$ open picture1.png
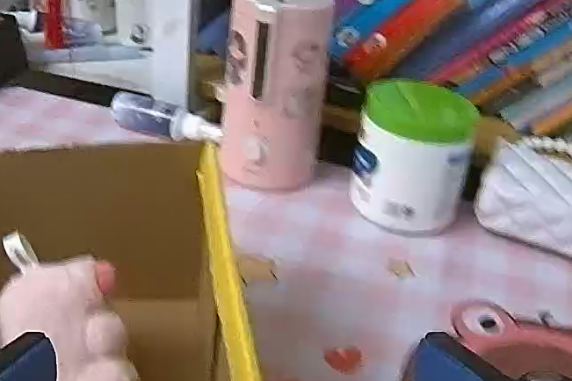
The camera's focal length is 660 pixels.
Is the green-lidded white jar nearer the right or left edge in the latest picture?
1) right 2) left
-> 1
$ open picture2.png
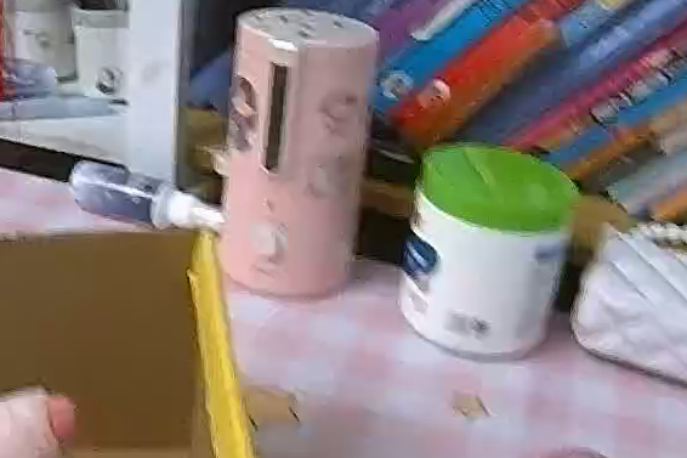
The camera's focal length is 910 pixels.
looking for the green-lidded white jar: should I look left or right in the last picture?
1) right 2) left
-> 1
